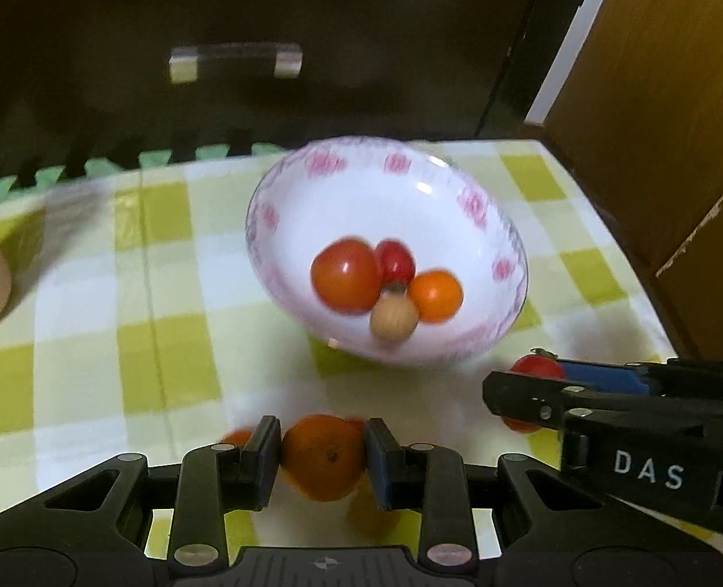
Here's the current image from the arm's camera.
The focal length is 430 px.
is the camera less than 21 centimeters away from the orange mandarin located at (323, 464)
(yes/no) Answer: yes
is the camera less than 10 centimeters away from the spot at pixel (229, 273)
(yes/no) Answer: no
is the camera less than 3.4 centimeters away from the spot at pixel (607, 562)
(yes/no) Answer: no
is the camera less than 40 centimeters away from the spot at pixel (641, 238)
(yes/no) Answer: no
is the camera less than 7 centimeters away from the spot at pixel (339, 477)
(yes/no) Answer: no
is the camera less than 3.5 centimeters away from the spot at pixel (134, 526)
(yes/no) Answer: no
